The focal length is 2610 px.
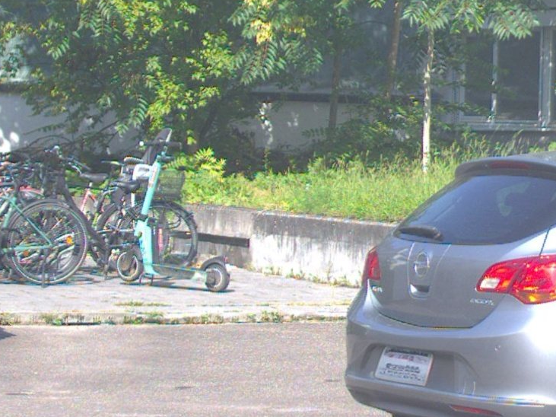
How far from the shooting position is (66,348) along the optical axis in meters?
17.6

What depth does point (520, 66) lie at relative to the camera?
91.5 ft

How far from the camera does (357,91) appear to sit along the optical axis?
29.9 m

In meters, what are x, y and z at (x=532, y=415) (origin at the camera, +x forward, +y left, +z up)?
(10.64, -1.04, -0.84)

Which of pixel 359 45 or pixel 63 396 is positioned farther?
pixel 359 45

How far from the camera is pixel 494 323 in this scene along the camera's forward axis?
421 inches

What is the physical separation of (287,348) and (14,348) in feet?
6.07

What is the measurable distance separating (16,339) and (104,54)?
34.3 ft

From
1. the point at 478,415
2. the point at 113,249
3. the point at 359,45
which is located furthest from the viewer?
the point at 359,45

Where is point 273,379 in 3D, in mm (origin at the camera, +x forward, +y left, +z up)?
(15948, 28, -1037)

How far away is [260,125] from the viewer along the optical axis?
31.7 metres

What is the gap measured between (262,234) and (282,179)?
1909mm

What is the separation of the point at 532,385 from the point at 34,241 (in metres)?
11.6

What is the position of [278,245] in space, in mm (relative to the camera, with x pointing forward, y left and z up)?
(24483, 3, -342)

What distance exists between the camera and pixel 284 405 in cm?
1436

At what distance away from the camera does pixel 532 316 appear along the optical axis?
421 inches

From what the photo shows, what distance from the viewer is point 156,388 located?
15409 mm

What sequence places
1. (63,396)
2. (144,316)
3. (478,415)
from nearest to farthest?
(478,415), (63,396), (144,316)

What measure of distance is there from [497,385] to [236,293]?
35.3 feet

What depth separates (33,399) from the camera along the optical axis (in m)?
14.9

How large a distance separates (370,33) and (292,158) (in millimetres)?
3786

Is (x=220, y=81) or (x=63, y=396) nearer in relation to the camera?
(x=63, y=396)
